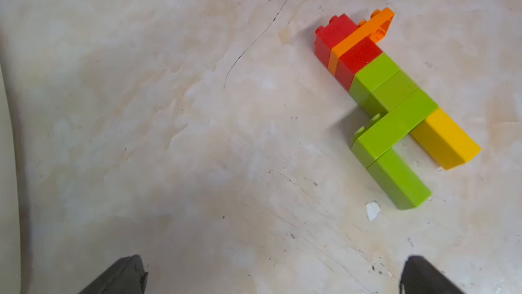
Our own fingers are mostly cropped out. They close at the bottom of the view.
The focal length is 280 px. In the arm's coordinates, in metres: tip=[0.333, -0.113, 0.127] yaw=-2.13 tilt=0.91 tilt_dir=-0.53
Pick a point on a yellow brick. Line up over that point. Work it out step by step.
Yellow brick: pixel (438, 134)
Going straight down, the gripper lands at: (273, 264)
Error right in the picture ≈ 0.122 m
Error up in the picture ≈ 0.079 m
Picture right, in the arm's axes = (cos(yaw), sin(yaw)) = (cos(-2.13), sin(-2.13)) = (-0.531, -0.848)
Picture up, in the arm's axes = (-sin(yaw), cos(yaw)) = (0.848, -0.531)
Move = error right × picture right + error up × picture up = 0.122 × (-0.531, -0.848) + 0.079 × (0.848, -0.531) = (0.002, -0.145) m
Goal = tip + move = (0.333, -0.113) + (0.002, -0.145) = (0.335, -0.258) m
Distance to move = √(0.002² + (-0.145)²) = 0.145 m
Already lined up (within 0.02 m)? 0.145 ≥ 0.02, so no
